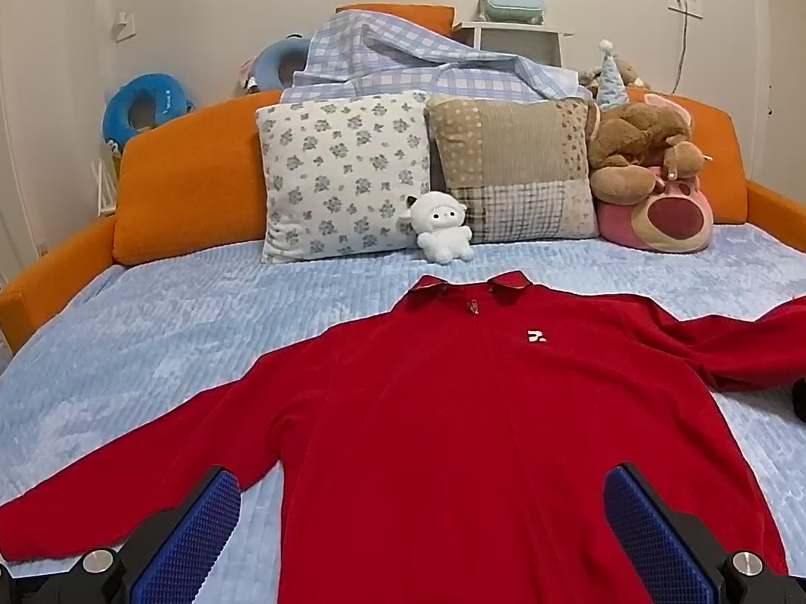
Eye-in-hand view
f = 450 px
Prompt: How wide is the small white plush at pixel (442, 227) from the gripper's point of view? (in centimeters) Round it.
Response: About 11cm across.

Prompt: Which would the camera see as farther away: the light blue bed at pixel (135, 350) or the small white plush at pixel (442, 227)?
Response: The more distant is the small white plush.

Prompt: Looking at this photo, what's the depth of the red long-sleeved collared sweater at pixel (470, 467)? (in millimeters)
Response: It's about 443mm away.

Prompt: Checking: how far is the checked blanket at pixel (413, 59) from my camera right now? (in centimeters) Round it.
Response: Roughly 107cm.

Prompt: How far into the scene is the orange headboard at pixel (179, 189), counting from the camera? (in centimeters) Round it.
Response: Somewhere near 106cm.

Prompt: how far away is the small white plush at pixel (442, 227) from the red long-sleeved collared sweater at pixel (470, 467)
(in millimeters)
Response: roughly 634mm

